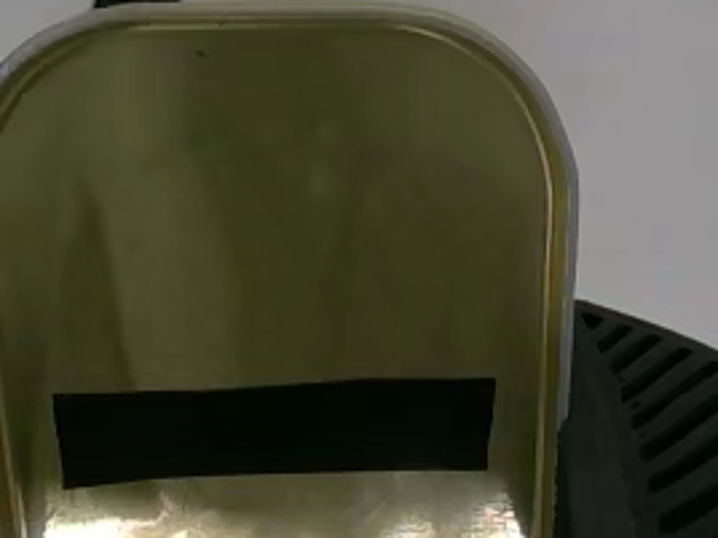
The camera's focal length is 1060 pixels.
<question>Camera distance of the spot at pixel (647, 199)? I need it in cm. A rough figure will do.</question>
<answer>About 25 cm</answer>
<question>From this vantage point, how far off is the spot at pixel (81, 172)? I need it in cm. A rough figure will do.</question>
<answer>About 9 cm</answer>
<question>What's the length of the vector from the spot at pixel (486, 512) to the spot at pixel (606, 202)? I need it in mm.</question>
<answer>About 161 mm</answer>
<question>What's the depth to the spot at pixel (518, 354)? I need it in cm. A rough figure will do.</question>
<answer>About 10 cm</answer>
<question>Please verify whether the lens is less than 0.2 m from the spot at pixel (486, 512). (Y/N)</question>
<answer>Y</answer>
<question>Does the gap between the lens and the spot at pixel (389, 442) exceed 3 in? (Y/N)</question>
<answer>Y</answer>
